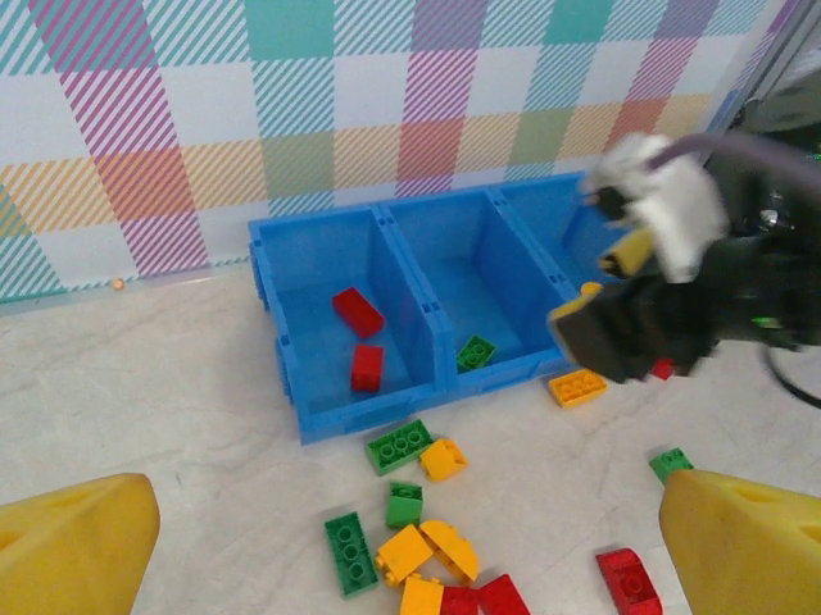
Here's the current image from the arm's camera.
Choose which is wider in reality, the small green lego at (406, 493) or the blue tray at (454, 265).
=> The blue tray.
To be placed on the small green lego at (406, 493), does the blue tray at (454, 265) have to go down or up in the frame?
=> Down.
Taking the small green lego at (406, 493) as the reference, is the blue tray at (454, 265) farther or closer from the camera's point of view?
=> Farther.
